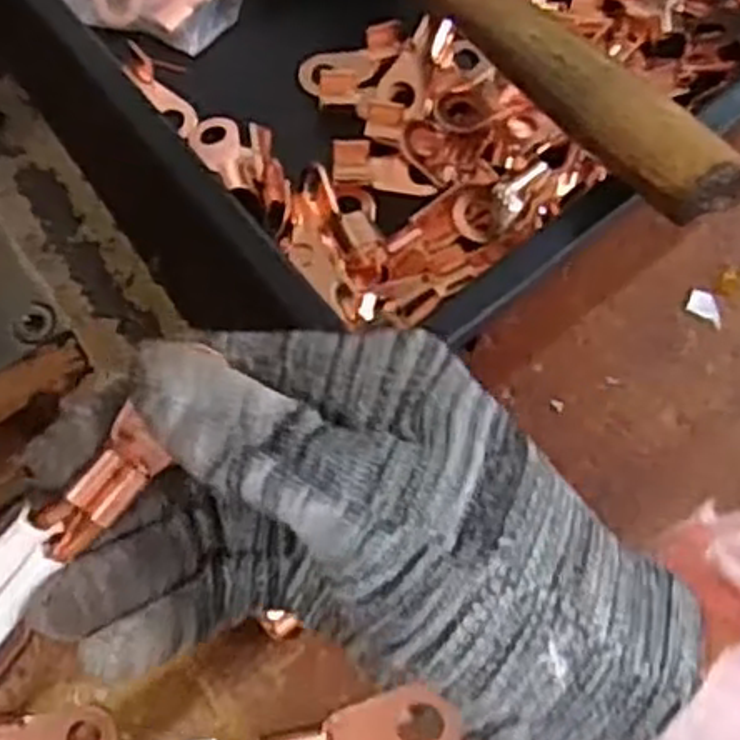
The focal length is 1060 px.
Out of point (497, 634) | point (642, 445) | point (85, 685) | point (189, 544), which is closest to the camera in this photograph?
point (497, 634)

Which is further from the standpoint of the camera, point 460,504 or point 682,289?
point 682,289

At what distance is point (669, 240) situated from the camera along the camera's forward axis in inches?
15.40

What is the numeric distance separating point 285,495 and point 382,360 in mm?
36

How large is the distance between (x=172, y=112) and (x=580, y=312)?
6.60 inches

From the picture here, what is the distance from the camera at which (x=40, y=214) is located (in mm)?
369

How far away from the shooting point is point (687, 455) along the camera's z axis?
362 millimetres

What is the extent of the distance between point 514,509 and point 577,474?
160 millimetres

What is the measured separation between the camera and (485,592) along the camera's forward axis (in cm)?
19.6

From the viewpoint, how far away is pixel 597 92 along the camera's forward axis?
1.049ft

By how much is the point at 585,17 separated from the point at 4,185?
0.738 ft

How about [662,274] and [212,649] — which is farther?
[662,274]

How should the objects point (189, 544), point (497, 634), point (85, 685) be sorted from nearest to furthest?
point (497, 634), point (189, 544), point (85, 685)

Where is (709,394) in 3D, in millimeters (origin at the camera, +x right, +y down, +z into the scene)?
(115, 8, 370)

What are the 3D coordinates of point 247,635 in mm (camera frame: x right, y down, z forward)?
(-38, 83, 334)

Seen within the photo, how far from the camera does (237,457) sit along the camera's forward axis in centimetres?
20.7

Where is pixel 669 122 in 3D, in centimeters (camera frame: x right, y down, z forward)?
(8.5, -7.1, 30.5)

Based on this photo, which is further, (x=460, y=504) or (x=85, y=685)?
(x=85, y=685)

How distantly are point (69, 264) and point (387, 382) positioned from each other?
18.4 centimetres

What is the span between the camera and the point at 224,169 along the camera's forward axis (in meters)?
0.381

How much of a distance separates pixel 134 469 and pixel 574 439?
182mm

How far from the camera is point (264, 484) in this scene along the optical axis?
205mm

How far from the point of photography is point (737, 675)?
200mm
